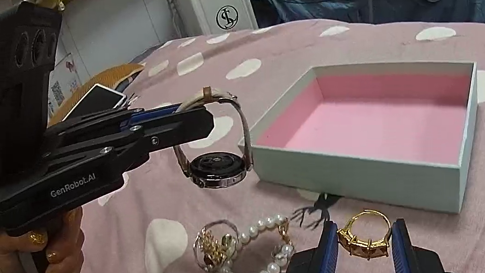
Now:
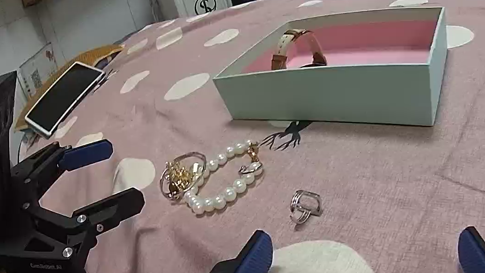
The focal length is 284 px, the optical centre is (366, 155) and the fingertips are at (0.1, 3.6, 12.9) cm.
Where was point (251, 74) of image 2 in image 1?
[282, 150]
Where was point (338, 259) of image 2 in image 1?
out of view
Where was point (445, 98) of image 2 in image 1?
[474, 175]
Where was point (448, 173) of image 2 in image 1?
out of view
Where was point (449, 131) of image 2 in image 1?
[474, 220]
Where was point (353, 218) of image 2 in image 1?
out of view
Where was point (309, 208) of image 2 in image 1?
out of view
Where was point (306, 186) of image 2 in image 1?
out of view
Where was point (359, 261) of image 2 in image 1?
out of view
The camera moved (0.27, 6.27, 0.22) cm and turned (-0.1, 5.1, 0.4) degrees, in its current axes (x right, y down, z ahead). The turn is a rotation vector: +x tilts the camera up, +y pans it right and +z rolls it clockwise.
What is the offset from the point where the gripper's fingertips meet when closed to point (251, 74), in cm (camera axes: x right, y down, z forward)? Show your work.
In image 1: (282, 150)
Lens distortion: too large to triangulate
Estimated depth ~ 21.4 cm
Right of the camera ~ -9.4 cm
Down from the camera ~ -6.7 cm
From the fingertips = (right, down, depth) - fingertips = (-9.4, -6.7, 21.4) - (0.1, 3.6, 12.9) = (-9.5, -10.3, 8.5) cm
Would closing now pinch that exact spot? no
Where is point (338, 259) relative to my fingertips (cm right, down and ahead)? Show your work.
In image 1: out of view, so can't triangulate
Estimated depth ~ 13.0 cm
Right of the camera ~ -1.3 cm
Down from the camera ~ 5.0 cm
From the fingertips = (right, down, depth) - fingertips = (-1.3, 5.0, 13.0) - (0.1, 3.6, 12.9) = (-1.4, 1.4, 0.1) cm
Would closing now pinch that exact spot? maybe
